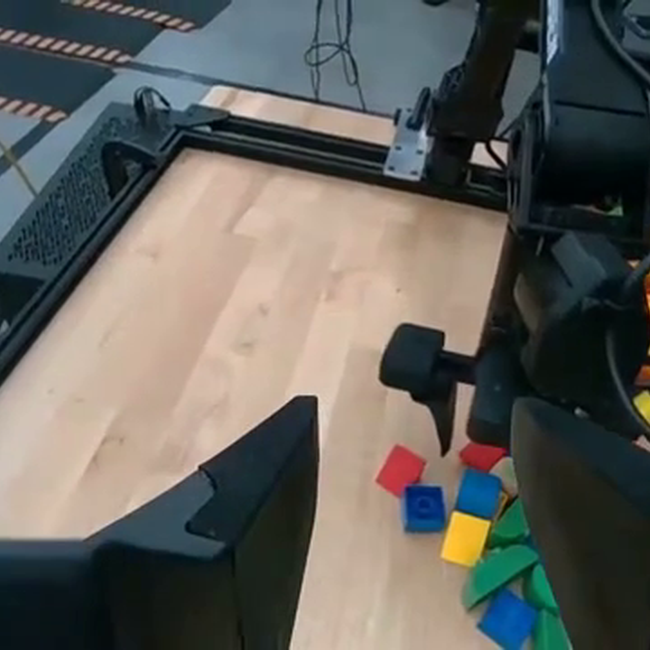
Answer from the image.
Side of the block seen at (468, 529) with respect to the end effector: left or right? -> right
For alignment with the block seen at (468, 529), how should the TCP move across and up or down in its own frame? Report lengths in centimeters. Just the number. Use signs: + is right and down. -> 7.3, 25.3
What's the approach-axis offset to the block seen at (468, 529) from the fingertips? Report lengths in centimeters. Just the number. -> 28.8
